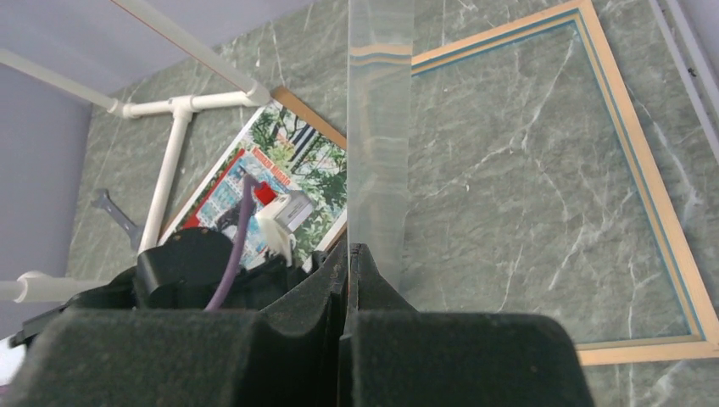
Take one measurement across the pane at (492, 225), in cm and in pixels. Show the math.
True size ≈ 28.2 cm
Edge pixels: (405, 256), (631, 177)
Size in pixels = √((631 − 405)² + (256 − 177)²) = 239 px
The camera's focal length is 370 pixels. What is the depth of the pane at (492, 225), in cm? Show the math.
Depth = focal length × true size ÷ size in pixels = 370 × 28.2 ÷ 239 = 43.7 cm
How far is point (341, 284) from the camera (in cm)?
9.6
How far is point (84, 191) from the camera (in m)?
0.822
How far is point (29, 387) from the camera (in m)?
0.030
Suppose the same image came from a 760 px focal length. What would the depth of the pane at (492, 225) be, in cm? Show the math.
Depth = focal length × true size ÷ size in pixels = 760 × 28.2 ÷ 239 = 89.7 cm
